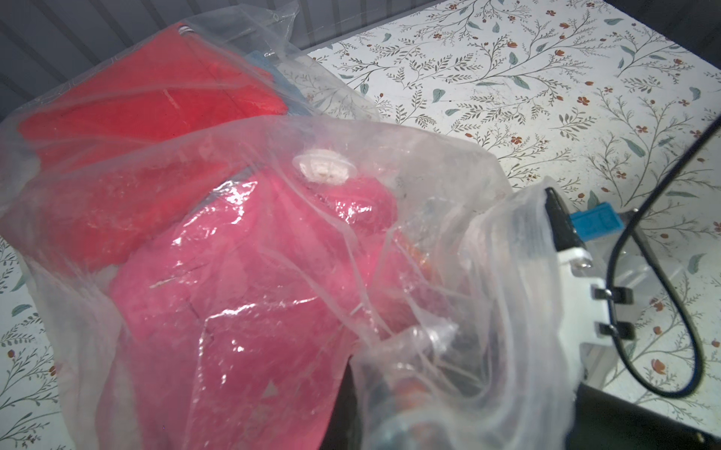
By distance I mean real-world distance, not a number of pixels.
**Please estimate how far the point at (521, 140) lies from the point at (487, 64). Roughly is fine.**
About 16 cm

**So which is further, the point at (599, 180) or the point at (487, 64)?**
The point at (487, 64)

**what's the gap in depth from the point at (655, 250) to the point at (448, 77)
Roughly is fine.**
About 13 cm

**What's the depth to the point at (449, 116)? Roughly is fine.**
About 38 cm

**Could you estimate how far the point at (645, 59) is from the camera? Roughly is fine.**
About 40 cm

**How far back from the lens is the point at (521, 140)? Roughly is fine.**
About 35 cm

